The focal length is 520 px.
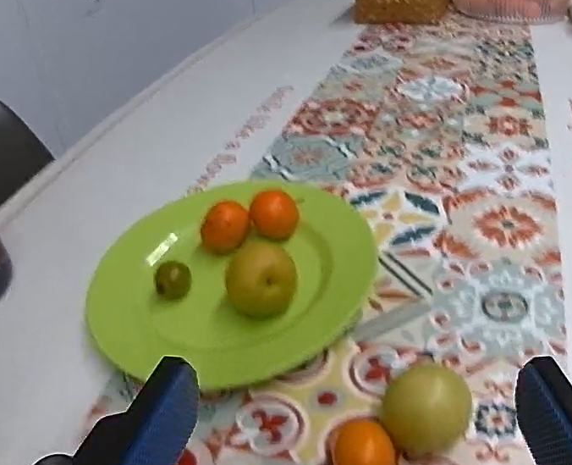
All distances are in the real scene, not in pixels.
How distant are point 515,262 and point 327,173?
209 mm

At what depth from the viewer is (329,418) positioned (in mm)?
290

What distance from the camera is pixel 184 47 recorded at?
165.3cm

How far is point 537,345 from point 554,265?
8.0 centimetres

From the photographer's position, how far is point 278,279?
1.101 feet

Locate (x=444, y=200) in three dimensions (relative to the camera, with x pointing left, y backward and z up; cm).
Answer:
(-13.6, -43.6, 2.8)

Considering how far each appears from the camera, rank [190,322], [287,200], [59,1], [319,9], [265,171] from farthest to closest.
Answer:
[59,1], [319,9], [265,171], [287,200], [190,322]

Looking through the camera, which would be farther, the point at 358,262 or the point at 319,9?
the point at 319,9

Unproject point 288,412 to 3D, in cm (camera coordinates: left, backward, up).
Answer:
(0.1, -29.8, -10.7)

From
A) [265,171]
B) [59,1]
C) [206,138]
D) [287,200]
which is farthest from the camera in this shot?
[59,1]

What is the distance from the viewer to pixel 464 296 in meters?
0.346

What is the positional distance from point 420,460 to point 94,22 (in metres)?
1.364

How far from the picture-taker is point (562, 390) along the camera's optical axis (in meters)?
0.091

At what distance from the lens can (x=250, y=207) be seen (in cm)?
41.2

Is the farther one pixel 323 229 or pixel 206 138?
pixel 206 138

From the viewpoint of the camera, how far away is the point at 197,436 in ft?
0.962

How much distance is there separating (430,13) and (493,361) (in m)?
0.744

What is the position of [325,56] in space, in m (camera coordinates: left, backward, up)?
(-0.058, -0.788, 0.276)

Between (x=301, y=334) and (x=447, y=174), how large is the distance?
0.765 feet

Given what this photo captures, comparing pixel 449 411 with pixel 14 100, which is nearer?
pixel 449 411

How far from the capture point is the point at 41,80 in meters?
1.149

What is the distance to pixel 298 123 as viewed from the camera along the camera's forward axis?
1.983 feet

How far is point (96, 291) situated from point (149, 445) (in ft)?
1.046
